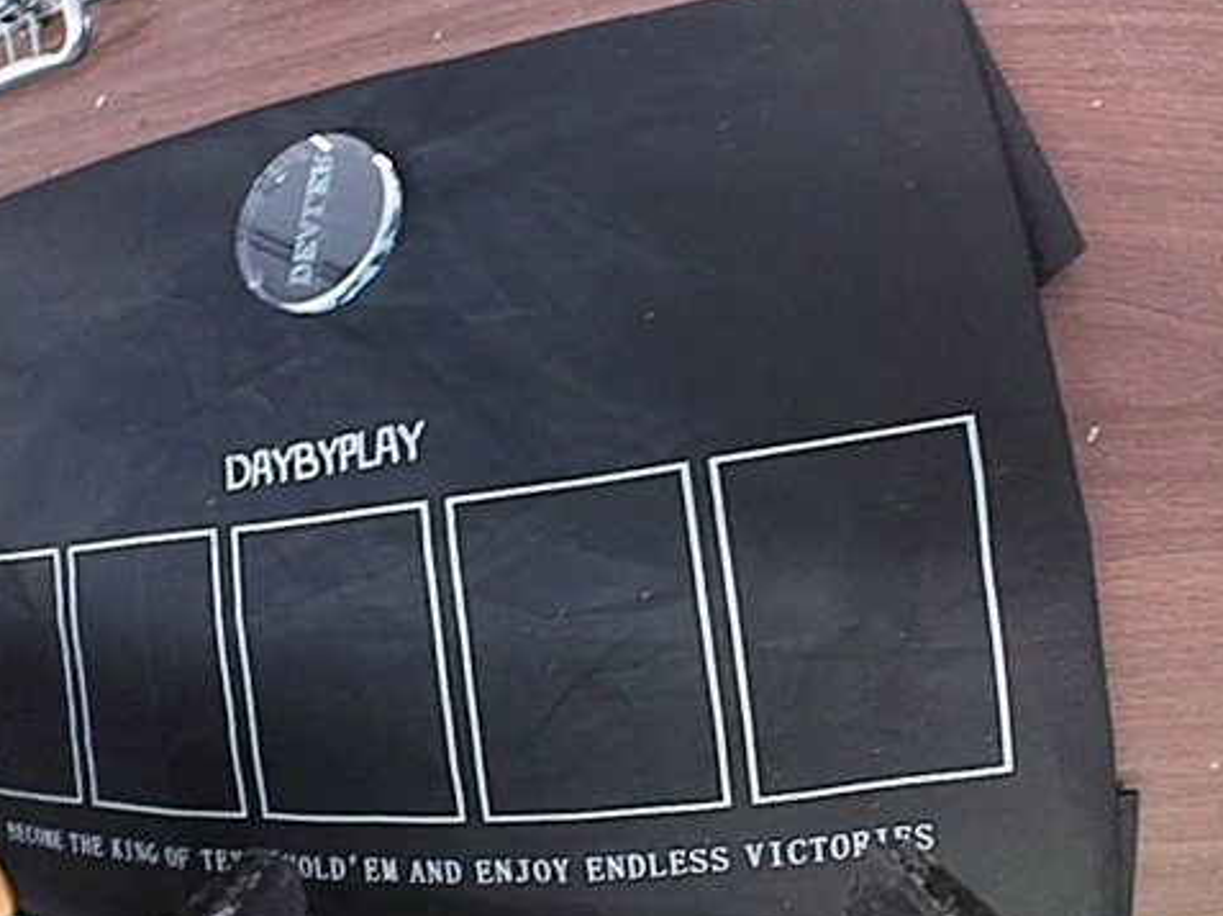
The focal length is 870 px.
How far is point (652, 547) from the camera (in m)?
0.234
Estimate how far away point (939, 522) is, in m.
0.213
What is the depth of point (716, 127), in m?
0.244
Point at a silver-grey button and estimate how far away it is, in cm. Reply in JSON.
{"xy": [316, 219], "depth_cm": 26.9}
